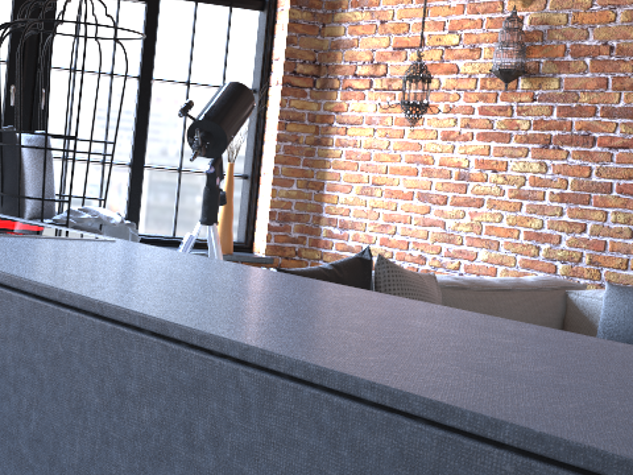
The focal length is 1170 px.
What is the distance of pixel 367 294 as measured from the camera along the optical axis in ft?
6.08

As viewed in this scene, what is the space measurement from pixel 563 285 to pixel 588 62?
1068 millimetres

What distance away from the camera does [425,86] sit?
5928 mm

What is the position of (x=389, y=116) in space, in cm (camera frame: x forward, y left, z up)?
(649, -40, 66)

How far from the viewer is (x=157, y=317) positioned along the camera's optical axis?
1.32 meters

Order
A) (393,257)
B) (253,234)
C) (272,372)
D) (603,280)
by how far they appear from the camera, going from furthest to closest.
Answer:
(253,234) → (393,257) → (603,280) → (272,372)

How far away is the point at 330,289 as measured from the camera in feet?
6.16

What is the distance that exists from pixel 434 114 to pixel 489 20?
0.54m

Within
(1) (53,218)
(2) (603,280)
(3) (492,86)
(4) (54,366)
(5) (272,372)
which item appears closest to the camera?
(5) (272,372)

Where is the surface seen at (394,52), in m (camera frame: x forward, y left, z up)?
(6.48, -0.43, 1.02)

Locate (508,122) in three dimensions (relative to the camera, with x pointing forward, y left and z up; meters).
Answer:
(5.88, -0.93, 0.57)

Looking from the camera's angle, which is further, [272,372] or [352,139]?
[352,139]

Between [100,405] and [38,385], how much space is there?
6.3 inches

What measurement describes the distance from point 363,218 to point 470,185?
2.58 ft

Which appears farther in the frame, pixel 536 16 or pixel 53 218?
pixel 536 16

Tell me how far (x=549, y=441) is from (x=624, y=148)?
4.66 meters

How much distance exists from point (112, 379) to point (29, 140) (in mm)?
3868

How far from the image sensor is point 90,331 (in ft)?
4.68

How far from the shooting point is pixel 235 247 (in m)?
7.05

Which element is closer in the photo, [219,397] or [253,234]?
[219,397]

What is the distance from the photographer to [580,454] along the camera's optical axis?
0.89m

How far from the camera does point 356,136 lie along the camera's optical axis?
263 inches

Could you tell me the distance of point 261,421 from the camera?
1.17 m
